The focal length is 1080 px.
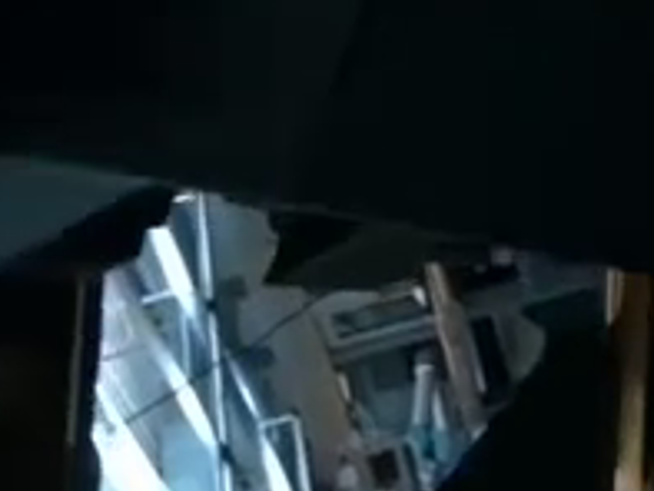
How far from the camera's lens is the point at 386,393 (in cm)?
449.0

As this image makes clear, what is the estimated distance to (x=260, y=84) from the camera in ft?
0.245

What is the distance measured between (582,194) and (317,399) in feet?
15.674

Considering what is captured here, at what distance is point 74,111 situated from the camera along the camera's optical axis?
3.08 inches

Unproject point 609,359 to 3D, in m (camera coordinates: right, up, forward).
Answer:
(0.025, -0.010, 0.092)

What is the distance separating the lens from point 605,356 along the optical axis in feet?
0.306

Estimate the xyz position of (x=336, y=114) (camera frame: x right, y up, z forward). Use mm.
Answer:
(1, 9, 73)

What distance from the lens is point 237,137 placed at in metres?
0.076

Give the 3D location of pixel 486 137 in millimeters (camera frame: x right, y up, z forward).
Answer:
(11, 7, 71)

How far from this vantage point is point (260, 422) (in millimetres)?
4938

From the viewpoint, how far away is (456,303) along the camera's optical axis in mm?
3805

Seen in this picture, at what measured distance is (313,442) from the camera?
4.863 m

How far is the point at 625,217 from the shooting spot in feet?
0.239
